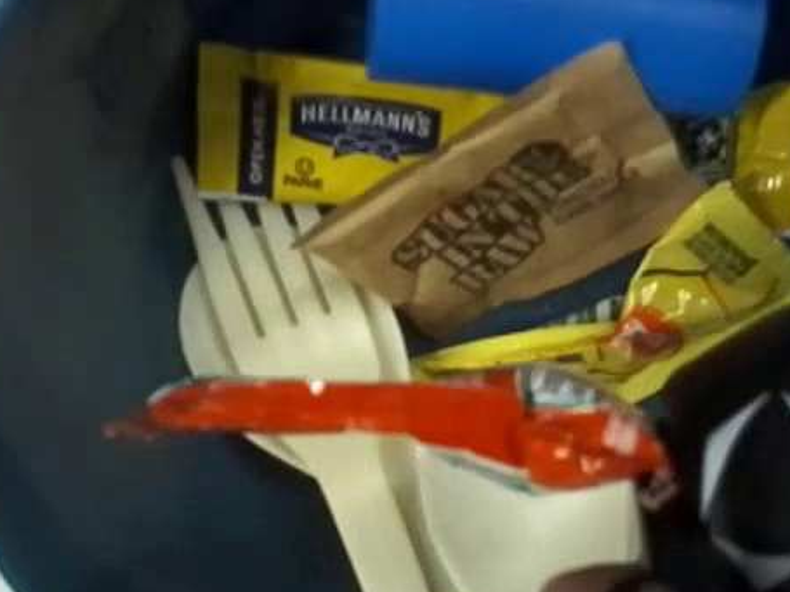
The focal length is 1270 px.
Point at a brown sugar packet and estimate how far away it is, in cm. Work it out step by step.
Location: (509, 195)
Edges: (379, 296), (665, 117)
Size in the image = √((665 - 379)² + (296 - 117)²) = 337 px
Real size ≈ 5.5 cm
Distance = focal length × real size / size in the image = 1270 × 5.5 / 337 = 20.7 cm
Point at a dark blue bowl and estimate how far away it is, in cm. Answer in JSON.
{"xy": [19, 273], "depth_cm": 17.9}
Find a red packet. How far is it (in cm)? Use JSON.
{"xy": [419, 414], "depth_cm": 17.5}
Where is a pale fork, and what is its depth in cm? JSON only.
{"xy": [320, 349], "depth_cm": 21.2}
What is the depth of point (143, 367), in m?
0.211
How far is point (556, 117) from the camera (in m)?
0.197
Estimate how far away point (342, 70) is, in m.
0.199
